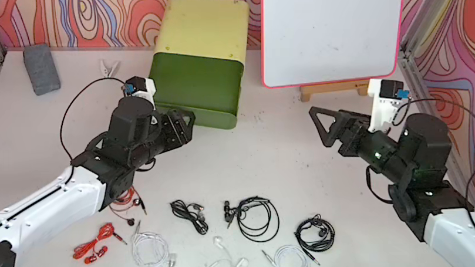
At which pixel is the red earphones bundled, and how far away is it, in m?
(107, 230), 0.884 m
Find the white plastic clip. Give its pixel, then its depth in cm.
(107, 73), 114.4 cm
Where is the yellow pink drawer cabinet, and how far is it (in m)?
(195, 24), 0.973 m
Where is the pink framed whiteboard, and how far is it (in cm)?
(327, 26), 102.7 cm
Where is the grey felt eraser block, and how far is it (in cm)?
(39, 59), 116.6 cm
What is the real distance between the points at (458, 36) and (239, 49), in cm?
56.7
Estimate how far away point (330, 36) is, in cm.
103.5
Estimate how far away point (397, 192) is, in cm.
63.3
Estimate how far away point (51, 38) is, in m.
1.232
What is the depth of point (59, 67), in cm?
118.3
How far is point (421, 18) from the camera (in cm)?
116.6
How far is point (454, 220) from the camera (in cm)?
56.5
